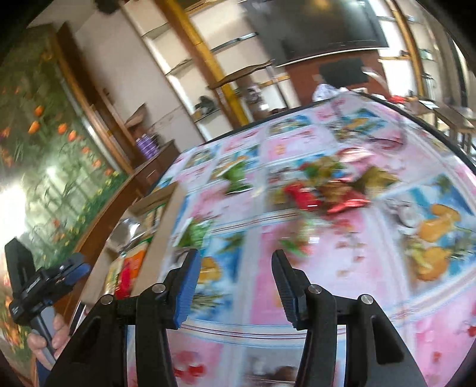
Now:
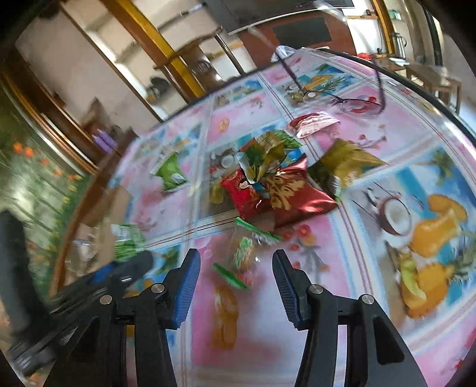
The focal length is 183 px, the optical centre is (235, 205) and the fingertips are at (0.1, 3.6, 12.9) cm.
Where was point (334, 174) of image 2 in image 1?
[367, 186]
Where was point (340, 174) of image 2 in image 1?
[371, 186]
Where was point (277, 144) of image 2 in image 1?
[329, 164]
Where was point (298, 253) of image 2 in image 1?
[342, 236]
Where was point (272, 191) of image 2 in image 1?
[328, 192]
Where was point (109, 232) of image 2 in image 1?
[165, 220]
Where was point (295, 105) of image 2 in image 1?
[338, 141]
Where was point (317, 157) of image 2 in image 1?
[355, 178]
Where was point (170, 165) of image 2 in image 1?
[236, 172]
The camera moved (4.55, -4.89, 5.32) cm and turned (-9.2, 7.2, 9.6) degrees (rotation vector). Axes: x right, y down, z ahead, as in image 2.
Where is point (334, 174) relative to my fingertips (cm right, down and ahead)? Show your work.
Same point in image 1: (367, 186)
Lens distortion: too large to triangulate
Depth ≈ 12.0 cm
Right of the camera ≈ 7.4 cm
Down from the camera ≈ -2.3 cm
From the fingertips = (right, down, depth) - fingertips = (7.4, -2.3, 12.0) - (0.1, 3.6, 12.9) = (7.3, -5.9, -0.9) cm
Would closing now pinch that exact spot? no
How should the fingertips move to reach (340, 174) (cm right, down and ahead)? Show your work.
Same point in image 1: (371, 186)
Lens distortion: too large to triangulate
Depth ≈ 11.9 cm
Right of the camera ≈ 7.8 cm
Down from the camera ≈ -2.4 cm
From the fingertips = (right, down, depth) - fingertips = (7.8, -2.4, 11.9) - (0.1, 3.6, 12.9) = (7.7, -6.0, -1.0) cm
Would closing now pinch that exact spot? no
